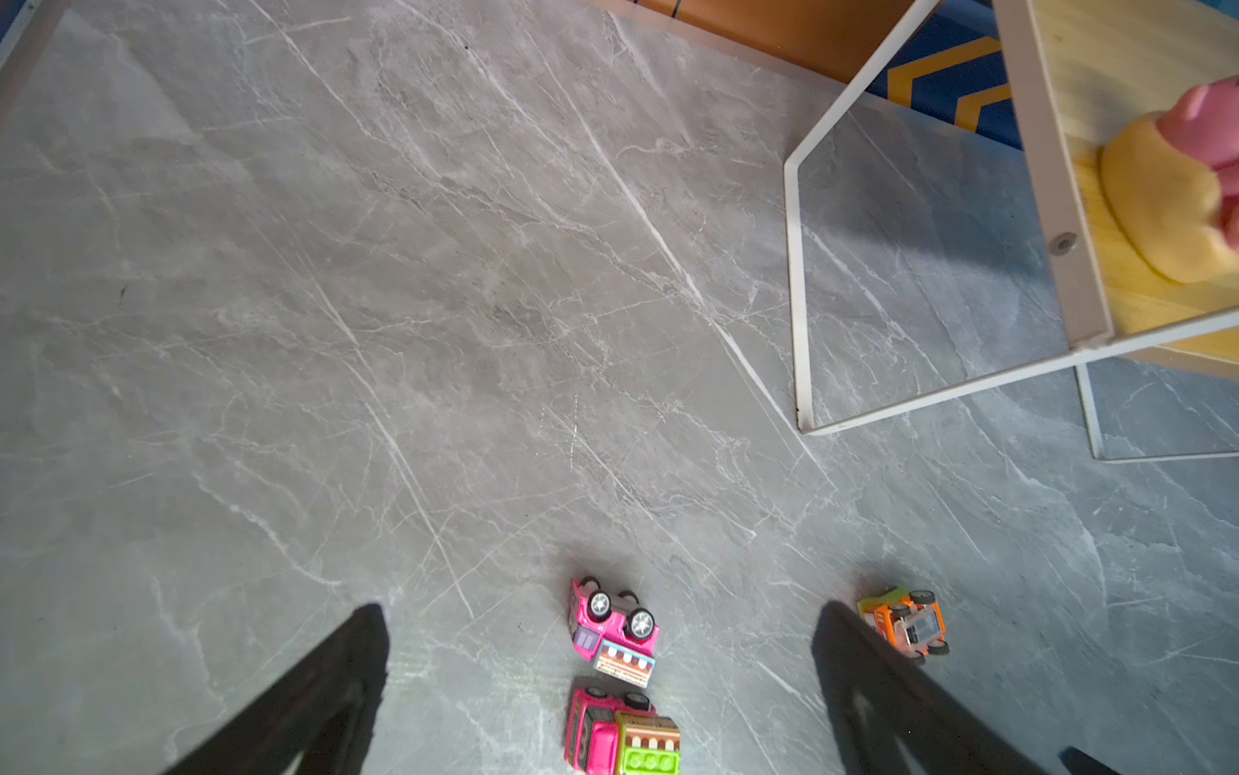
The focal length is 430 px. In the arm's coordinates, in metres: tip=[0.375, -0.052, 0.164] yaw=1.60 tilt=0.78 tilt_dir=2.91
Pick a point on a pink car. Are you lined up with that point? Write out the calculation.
Pink car: at (613, 628)
Going straight down, the gripper lands at: (531, 562)
Error right in the image ~ 0.039 m
Error up in the image ~ -0.028 m
Image right, in the arm's axes = (cos(yaw), sin(yaw)) = (cos(1.60), sin(1.60)) = (-0.029, 1.000)
Image up, in the arm's axes = (-sin(yaw), cos(yaw)) = (-1.000, -0.029)
Move = error right * image right + error up * image up = 0.039 * (-0.029, 1.000) + (-0.028) * (-1.000, -0.029) = (0.027, 0.040) m
New position = tip + move = (0.375, -0.052) + (0.027, 0.040) = (0.402, -0.012) m
Distance to move = sqrt(0.027**2 + 0.040**2) = 0.048 m
Lined up (within 0.02 m)? 0.048 >= 0.02, so no
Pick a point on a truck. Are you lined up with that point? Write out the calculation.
Truck: at (617, 735)
Going straight down, the gripper lands at: (531, 562)
Error right in the image ~ 0.039 m
Error up in the image ~ -0.068 m
Image right, in the arm's axes = (cos(yaw), sin(yaw)) = (cos(1.60), sin(1.60)) = (-0.029, 1.000)
Image up, in the arm's axes = (-sin(yaw), cos(yaw)) = (-1.000, -0.029)
Move = error right * image right + error up * image up = 0.039 * (-0.029, 1.000) + (-0.068) * (-1.000, -0.029) = (0.067, 0.041) m
New position = tip + move = (0.375, -0.052) + (0.067, 0.041) = (0.442, -0.011) m
Distance to move = sqrt(0.067**2 + 0.041**2) = 0.079 m
Lined up (within 0.02 m)? 0.079 >= 0.02, so no
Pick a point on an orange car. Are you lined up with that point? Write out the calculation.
Orange car: at (905, 615)
Going straight down, the gripper lands at: (531, 562)
Error right in the image ~ 0.210 m
Error up in the image ~ -0.031 m
Image right, in the arm's axes = (cos(yaw), sin(yaw)) = (cos(1.60), sin(1.60)) = (-0.029, 1.000)
Image up, in the arm's axes = (-sin(yaw), cos(yaw)) = (-1.000, -0.029)
Move = error right * image right + error up * image up = 0.210 * (-0.029, 1.000) + (-0.031) * (-1.000, -0.029) = (0.025, 0.211) m
New position = tip + move = (0.375, -0.052) + (0.025, 0.211) = (0.400, 0.159) m
Distance to move = sqrt(0.025**2 + 0.211**2) = 0.212 m
Lined up (within 0.02 m)? 0.212 >= 0.02, so no
